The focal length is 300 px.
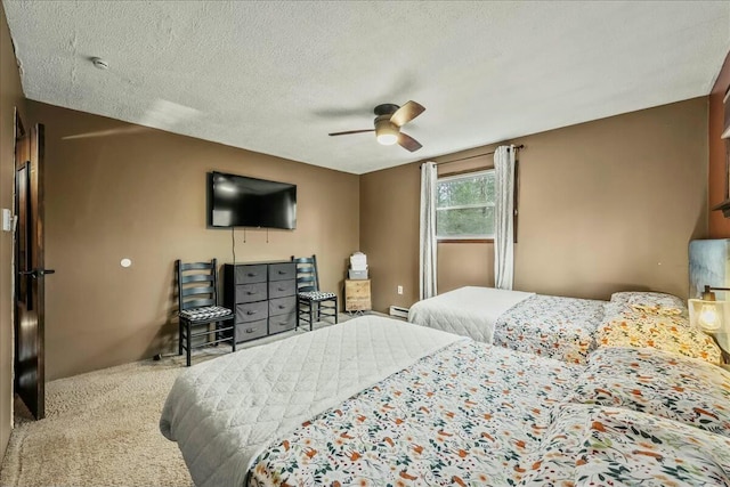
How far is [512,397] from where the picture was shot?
47.8 inches

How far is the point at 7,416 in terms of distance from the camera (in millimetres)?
1781

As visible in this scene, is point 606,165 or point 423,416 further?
point 606,165

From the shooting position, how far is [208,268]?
3535mm

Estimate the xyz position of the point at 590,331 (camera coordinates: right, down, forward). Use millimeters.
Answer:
(1558, 608, 2078)

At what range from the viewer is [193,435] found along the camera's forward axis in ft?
3.65

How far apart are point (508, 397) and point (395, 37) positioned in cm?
197

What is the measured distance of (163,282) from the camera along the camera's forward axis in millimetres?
3301

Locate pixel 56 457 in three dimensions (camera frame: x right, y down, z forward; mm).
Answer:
(-1767, 1228, 1721)

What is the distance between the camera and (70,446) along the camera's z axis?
1.82 meters

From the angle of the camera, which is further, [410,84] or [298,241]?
[298,241]

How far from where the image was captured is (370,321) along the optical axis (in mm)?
2178

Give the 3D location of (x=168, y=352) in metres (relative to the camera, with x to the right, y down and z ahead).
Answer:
(-2.16, 1.20, 3.30)

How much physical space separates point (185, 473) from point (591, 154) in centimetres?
417

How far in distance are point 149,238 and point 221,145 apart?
1.37 m

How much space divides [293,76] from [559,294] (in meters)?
3.35

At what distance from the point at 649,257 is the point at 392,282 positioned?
308 centimetres

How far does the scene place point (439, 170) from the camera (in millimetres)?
4293

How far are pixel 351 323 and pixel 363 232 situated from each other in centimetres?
329

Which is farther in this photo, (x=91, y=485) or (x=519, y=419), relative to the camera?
(x=91, y=485)

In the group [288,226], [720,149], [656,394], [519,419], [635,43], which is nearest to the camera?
[656,394]

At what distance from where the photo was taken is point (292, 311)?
160 inches

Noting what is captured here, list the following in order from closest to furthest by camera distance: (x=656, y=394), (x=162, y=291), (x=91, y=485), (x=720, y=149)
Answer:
(x=656, y=394), (x=91, y=485), (x=720, y=149), (x=162, y=291)
